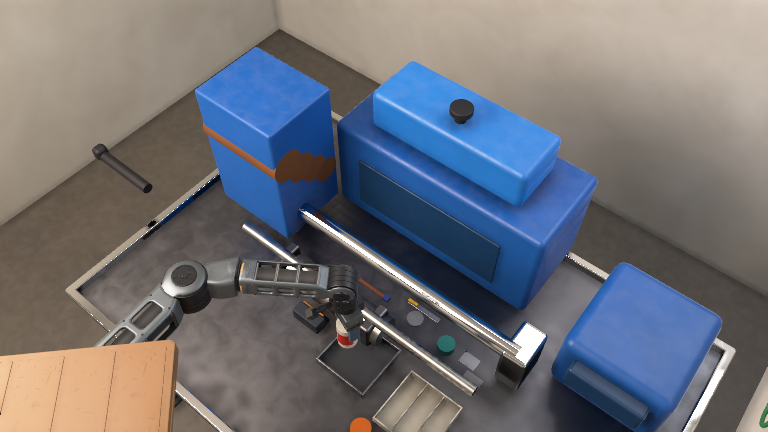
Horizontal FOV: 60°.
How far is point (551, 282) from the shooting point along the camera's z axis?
2.16 m

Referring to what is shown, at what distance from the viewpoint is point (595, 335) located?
1795 millimetres

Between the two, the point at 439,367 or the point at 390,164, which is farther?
the point at 390,164

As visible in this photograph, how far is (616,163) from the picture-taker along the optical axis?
3.17 meters

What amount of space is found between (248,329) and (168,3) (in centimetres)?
213.2

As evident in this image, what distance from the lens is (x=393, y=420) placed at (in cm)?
188.5

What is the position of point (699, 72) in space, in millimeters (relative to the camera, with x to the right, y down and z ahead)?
(1220, -555, 2598)

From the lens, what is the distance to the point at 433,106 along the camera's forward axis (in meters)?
1.92

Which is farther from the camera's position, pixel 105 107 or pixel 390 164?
pixel 105 107

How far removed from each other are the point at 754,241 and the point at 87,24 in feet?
10.45

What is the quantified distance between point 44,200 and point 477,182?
8.282 feet

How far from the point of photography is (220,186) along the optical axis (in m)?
2.40

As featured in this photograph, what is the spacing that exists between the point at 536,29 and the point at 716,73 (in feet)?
2.54

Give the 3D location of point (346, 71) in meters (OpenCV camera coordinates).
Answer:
(-0.225, -0.866, 4.028)

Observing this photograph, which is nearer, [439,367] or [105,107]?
[439,367]

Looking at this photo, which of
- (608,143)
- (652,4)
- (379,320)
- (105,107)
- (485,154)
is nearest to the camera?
(485,154)

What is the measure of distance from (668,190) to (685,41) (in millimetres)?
771

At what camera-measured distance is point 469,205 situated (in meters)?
1.90

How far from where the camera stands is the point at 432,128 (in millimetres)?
1879

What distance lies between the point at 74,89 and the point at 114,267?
1479mm

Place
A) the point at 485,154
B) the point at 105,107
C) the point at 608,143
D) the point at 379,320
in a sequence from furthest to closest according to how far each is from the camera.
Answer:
the point at 105,107, the point at 608,143, the point at 379,320, the point at 485,154

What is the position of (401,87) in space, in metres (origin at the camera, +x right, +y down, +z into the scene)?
(0.051, -0.376, 1.964)

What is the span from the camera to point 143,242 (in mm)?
2253
